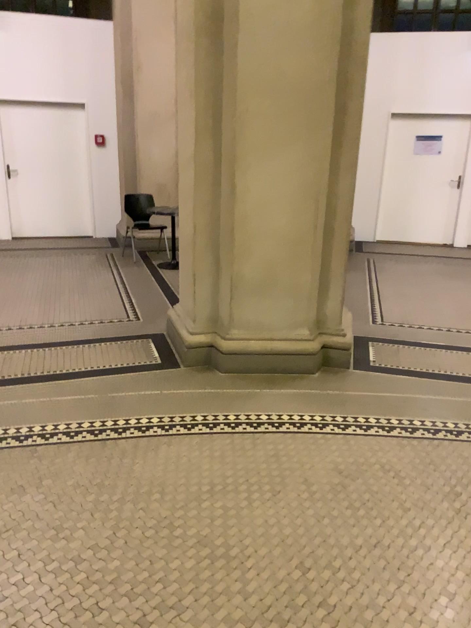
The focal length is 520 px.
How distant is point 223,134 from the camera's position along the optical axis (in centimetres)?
322

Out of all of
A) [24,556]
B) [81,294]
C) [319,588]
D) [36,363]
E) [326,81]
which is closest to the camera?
[319,588]

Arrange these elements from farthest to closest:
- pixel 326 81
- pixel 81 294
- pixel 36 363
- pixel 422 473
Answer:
pixel 81 294 > pixel 36 363 > pixel 326 81 > pixel 422 473

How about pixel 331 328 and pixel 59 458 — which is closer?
pixel 59 458

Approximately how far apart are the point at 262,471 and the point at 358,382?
1.24 meters

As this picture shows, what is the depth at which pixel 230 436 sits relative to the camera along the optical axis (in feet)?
9.16

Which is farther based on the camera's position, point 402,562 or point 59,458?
point 59,458

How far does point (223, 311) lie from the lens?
3568 mm

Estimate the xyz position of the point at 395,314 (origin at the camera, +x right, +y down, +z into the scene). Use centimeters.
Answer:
(151, 7, 488)

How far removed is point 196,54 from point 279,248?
4.30 ft

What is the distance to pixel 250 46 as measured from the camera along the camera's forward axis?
302 cm

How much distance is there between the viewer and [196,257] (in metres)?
3.62

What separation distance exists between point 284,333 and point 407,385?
2.90 ft

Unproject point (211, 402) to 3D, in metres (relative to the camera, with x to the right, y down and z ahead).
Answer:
(-0.14, 0.56, 3.06)

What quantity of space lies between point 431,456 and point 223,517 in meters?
1.16

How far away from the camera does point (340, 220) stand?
3.42 meters

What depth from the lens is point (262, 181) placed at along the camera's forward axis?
128 inches

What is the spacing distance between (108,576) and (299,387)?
1.77 m

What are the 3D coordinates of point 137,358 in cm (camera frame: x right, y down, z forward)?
(-70, 37, 371)

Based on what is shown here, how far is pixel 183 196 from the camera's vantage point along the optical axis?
3.74m

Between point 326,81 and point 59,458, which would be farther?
point 326,81

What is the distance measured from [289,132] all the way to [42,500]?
7.97 feet

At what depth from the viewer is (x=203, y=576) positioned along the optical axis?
1.86 m
